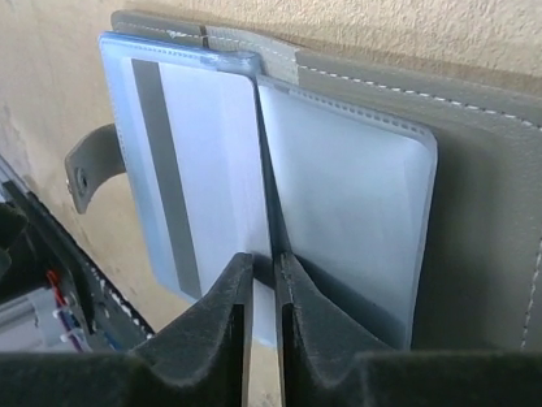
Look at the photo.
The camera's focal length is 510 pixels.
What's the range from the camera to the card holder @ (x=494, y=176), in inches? 3.4 inches
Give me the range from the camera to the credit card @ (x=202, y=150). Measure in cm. 14.5 centimeters
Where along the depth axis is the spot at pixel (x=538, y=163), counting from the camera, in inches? 3.1 inches
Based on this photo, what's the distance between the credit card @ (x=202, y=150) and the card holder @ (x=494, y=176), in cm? 8.3 centimeters
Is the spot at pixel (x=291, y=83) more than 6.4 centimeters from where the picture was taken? Yep
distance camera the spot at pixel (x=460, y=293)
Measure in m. 0.100 meters
